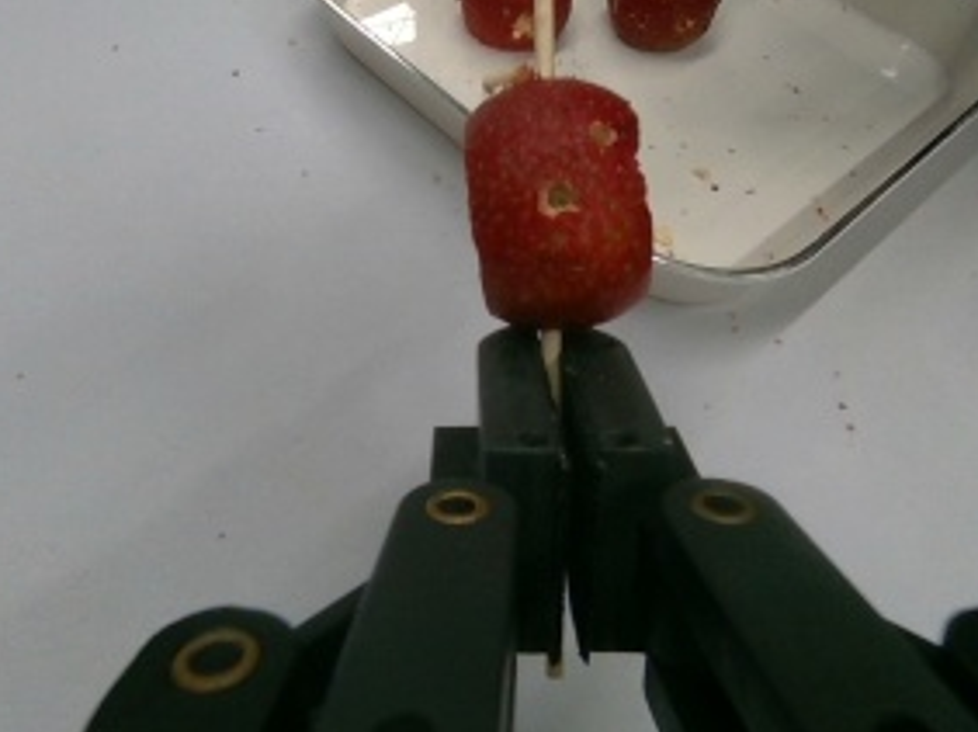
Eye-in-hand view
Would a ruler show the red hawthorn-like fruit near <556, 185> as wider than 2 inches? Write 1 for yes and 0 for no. 0
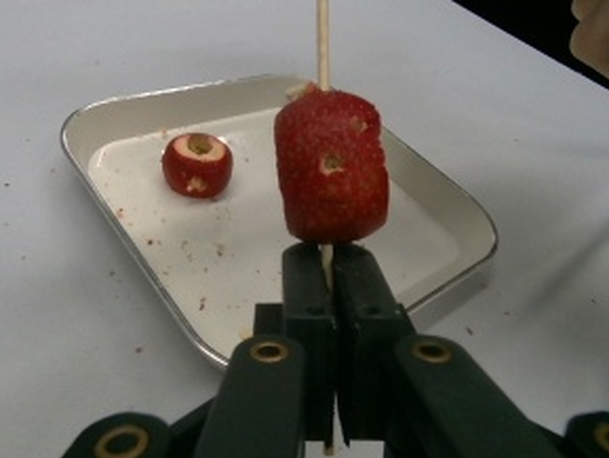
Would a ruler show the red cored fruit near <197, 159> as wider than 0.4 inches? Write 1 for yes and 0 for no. 1
